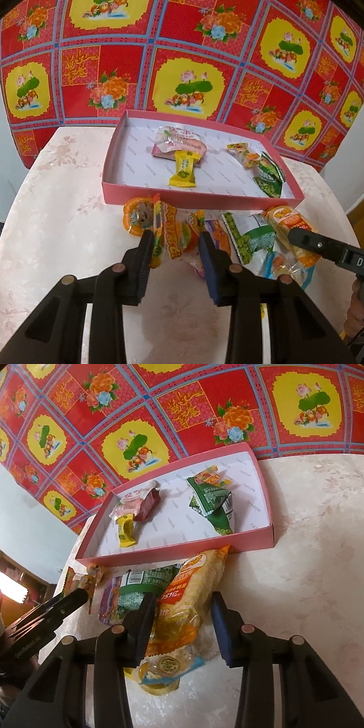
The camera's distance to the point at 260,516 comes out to 6.7 inches.
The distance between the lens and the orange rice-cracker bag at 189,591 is 4.2 inches.
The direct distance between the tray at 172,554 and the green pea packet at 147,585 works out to 1.8 inches.
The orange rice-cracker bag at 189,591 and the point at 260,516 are 4.7 inches apart.
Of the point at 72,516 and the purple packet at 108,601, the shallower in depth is the purple packet at 108,601.
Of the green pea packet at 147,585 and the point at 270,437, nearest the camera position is the green pea packet at 147,585.
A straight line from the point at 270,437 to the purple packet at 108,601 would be 12.6 inches long.
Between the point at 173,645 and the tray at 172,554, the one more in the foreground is the point at 173,645.
